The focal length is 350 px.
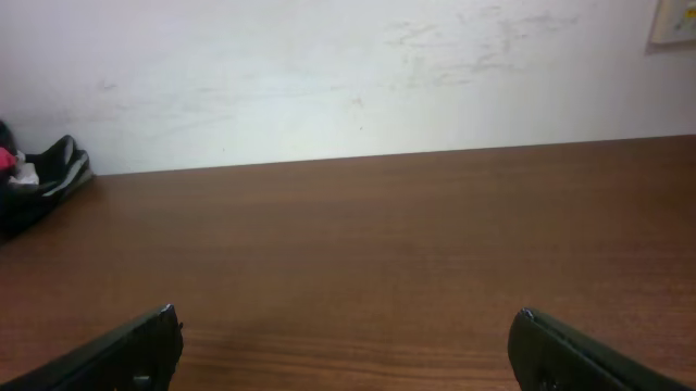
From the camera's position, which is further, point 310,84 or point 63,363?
point 310,84

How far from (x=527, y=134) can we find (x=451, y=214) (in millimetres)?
264

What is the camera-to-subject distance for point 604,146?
0.557 m

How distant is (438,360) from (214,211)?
39.6cm

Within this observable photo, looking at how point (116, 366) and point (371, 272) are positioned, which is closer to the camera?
point (116, 366)

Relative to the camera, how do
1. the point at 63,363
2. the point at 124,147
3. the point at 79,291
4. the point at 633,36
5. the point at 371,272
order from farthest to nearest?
1. the point at 124,147
2. the point at 633,36
3. the point at 79,291
4. the point at 371,272
5. the point at 63,363

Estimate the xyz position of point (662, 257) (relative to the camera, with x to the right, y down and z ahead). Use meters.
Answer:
(0.298, 0.060, 0.328)

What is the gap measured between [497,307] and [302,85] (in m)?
0.462

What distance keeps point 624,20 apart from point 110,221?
2.710 ft

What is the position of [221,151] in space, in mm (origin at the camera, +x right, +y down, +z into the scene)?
(-241, -83, 688)

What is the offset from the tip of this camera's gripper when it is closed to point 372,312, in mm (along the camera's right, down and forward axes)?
(25, 72, 224)

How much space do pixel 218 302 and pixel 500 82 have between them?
1.694ft

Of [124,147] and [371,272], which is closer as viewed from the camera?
[371,272]

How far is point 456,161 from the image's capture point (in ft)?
1.909

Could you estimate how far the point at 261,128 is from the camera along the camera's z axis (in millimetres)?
654

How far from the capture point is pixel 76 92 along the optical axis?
2.193 feet

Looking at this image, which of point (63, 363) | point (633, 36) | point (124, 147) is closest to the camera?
point (63, 363)

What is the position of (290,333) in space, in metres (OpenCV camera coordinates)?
(-0.048, 0.124, 0.311)

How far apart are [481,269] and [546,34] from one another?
393mm

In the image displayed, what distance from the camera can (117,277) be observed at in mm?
421

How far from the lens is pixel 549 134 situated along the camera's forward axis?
0.587 m

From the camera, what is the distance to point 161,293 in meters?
0.385

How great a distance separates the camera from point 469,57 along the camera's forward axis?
21.56 inches

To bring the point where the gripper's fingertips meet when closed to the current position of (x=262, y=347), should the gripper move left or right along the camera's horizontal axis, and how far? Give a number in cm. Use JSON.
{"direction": "left", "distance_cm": 7.1}

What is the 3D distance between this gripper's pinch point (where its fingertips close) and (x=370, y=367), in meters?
0.202

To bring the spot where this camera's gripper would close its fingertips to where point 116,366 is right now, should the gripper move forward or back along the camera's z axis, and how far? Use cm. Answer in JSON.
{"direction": "back", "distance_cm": 2.6}

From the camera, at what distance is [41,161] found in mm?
679
